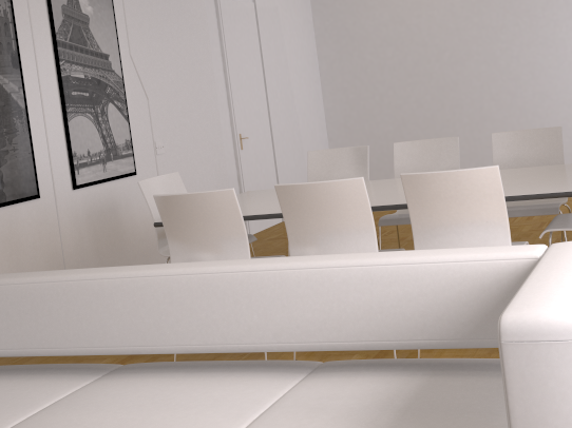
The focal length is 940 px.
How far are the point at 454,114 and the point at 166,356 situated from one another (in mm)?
6292

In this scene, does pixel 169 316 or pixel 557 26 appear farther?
pixel 557 26

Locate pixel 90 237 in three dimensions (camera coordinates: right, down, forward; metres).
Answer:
(-1.39, 0.16, 6.85)

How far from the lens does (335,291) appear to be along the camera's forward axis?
2809 millimetres

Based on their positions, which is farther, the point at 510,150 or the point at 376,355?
the point at 510,150

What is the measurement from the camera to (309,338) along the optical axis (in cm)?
285

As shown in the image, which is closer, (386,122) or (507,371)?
(507,371)

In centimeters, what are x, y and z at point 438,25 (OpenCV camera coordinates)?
(176, -218, 1063)

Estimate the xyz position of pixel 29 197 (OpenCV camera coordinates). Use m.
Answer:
(-1.67, -0.11, 6.28)

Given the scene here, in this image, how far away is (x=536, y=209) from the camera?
5.69 meters

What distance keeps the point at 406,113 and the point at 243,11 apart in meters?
2.52

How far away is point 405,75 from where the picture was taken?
1089 cm

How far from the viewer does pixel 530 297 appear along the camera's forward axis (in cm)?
209

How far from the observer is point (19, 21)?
20.6 feet

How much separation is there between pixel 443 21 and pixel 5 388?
329 inches

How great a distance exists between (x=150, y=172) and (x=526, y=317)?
5.87m

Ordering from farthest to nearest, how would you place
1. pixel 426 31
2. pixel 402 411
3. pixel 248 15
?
pixel 426 31
pixel 248 15
pixel 402 411

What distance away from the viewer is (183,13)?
26.8 feet

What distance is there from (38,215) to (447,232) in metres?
3.10

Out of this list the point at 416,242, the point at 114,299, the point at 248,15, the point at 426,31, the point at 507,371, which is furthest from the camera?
the point at 426,31

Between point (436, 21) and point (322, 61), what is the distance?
4.95 ft

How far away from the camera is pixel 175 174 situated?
20.7 ft

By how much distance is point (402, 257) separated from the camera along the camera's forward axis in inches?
108
